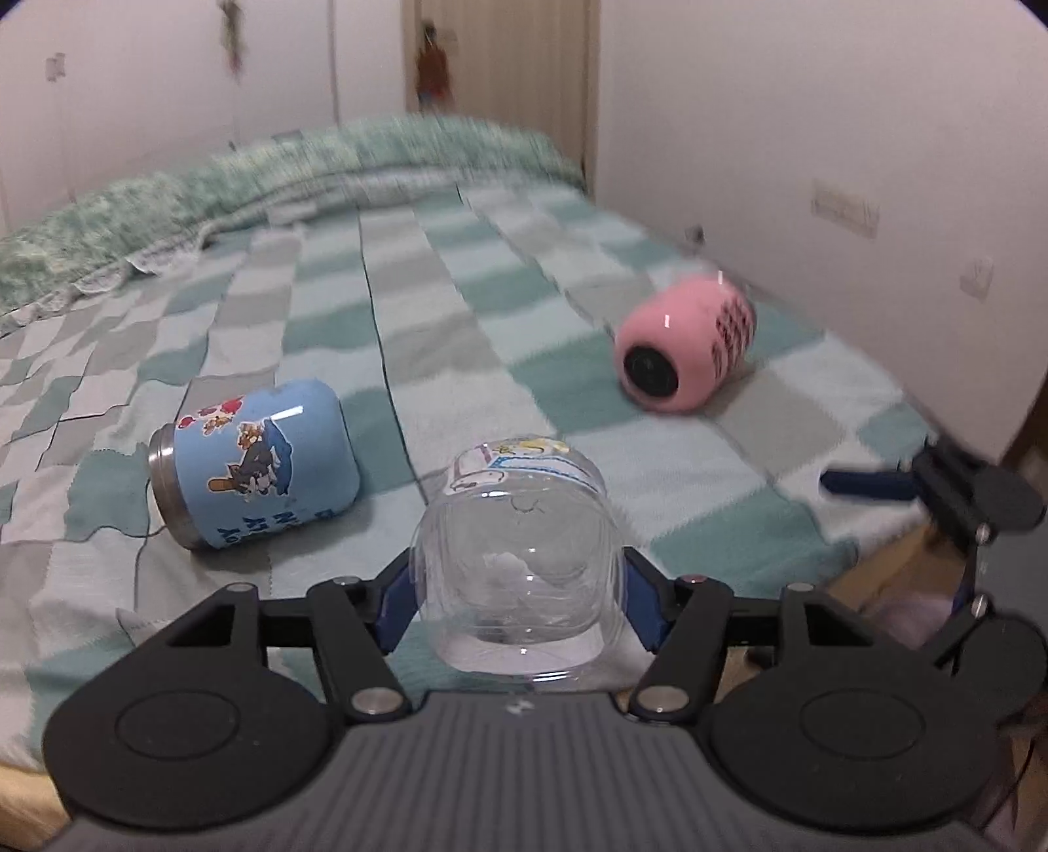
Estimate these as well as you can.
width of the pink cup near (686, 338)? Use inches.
3.1 in
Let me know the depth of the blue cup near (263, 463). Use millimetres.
227 mm
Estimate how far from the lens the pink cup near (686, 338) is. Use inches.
12.3 in
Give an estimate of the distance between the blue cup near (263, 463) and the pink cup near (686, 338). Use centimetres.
26.9 cm
